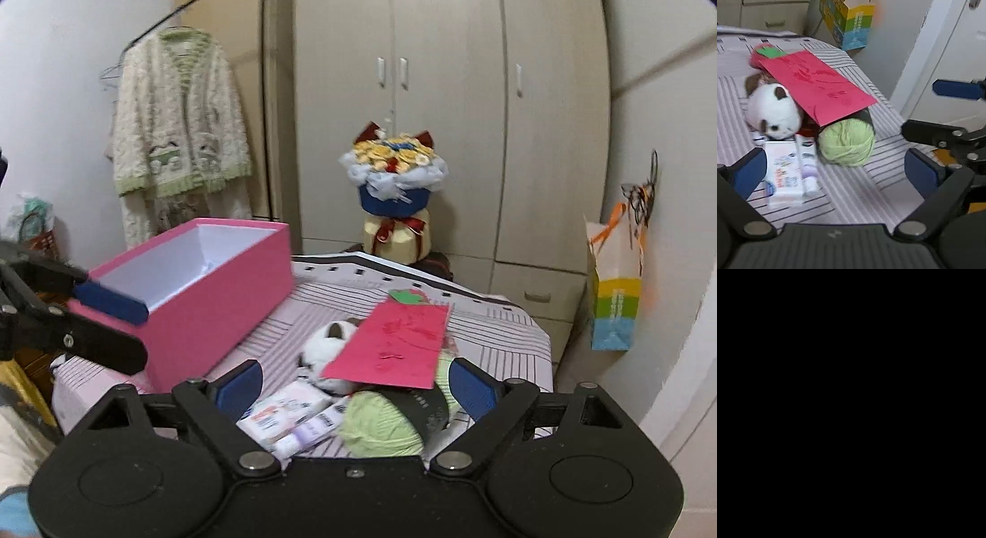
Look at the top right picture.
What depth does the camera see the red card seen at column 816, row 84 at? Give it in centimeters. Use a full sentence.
The distance between the lens and the red card seen at column 816, row 84 is 36 cm.
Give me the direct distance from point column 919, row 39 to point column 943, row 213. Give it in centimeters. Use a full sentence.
The segment joining point column 919, row 39 and point column 943, row 213 has a length of 76 cm.
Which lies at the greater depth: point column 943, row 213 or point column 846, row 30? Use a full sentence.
Ranking point column 943, row 213 and point column 846, row 30 by depth, the farther comes out as point column 846, row 30.
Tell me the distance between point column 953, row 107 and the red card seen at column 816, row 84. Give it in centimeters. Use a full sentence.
The distance from point column 953, row 107 to the red card seen at column 816, row 84 is 100 cm.
